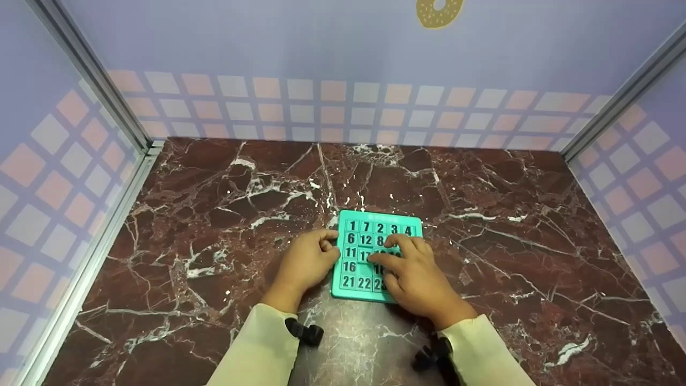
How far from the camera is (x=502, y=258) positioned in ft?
2.015

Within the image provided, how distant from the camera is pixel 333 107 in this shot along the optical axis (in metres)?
0.706

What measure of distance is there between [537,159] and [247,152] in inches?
31.97

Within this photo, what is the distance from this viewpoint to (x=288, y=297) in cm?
45.7

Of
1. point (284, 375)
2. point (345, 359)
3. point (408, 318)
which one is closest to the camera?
point (284, 375)

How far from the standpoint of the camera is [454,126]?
0.764m

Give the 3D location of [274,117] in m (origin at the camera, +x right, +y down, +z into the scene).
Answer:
(-0.183, -0.209, 0.722)

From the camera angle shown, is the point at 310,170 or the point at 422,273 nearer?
the point at 422,273

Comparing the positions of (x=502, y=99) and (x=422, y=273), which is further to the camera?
(x=502, y=99)

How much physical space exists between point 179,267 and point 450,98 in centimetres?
71.0

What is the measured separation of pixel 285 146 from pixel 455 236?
48.7cm

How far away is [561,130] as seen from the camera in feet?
2.561

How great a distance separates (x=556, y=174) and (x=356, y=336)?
69.8 centimetres

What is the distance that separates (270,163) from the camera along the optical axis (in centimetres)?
72.1

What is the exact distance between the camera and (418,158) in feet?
2.527

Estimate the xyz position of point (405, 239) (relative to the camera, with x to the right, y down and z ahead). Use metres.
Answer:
(0.115, 0.077, 0.535)

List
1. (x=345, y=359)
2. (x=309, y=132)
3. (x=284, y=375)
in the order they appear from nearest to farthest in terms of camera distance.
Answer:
(x=284, y=375)
(x=345, y=359)
(x=309, y=132)

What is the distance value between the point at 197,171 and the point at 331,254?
16.10 inches

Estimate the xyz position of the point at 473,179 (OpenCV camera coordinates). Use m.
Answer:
(0.337, -0.051, 0.743)

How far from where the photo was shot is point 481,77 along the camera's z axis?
65.2 cm

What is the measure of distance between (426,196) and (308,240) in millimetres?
334

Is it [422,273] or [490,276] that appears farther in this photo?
[490,276]

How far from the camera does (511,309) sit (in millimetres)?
550
